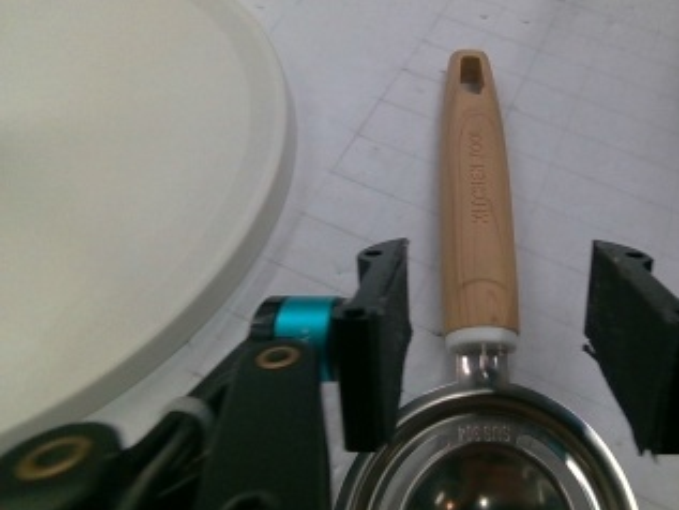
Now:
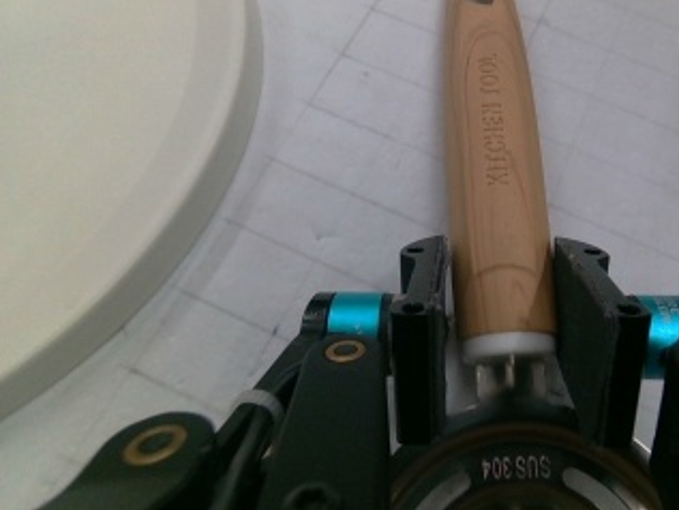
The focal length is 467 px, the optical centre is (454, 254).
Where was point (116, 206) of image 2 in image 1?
[189, 248]
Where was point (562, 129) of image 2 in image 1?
[528, 189]
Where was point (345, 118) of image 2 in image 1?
[360, 182]
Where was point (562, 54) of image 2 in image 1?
[528, 132]
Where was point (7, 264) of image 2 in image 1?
[109, 290]
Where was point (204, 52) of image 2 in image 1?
[255, 134]
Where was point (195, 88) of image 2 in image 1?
[248, 161]
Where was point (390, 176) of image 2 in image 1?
[395, 226]
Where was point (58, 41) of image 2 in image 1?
[149, 128]
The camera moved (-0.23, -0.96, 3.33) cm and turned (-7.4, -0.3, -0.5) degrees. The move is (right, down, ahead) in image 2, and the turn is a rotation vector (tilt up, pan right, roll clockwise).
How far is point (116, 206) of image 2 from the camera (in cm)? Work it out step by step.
Match in image 1: (189, 248)
Lens distortion: small
Without the rotation = (189, 248) rotated by (7.4, 0.3, 0.5) degrees = (190, 185)
Shift in x = 190 - 116 = 74 px
Pixels from centre = 190 - 454 = -264 px
Depth = (focal length * move right - pixels from centre * move ahead) / shift = (467 * (-0.23) - (-264) * 3.33) / 74 = (-107.41 - (-879.12)) / 74 = 771.71 / 74 = 10.4 cm
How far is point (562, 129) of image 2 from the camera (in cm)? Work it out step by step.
Match in image 1: (528, 189)
Lens distortion: small
Without the rotation = (528, 189) rotated by (7.4, 0.3, 0.5) degrees = (533, 127)
Shift in x = 533 - 562 = -29 px
Pixels from centre = 533 - 454 = 79 px
Depth = (focal length * move right - pixels from centre * move ahead) / shift = (467 * (-0.23) - 79 * 3.33) / (-29) = (-107.41 - 263.07) / (-29) = -370.48 / (-29) = 12.8 cm
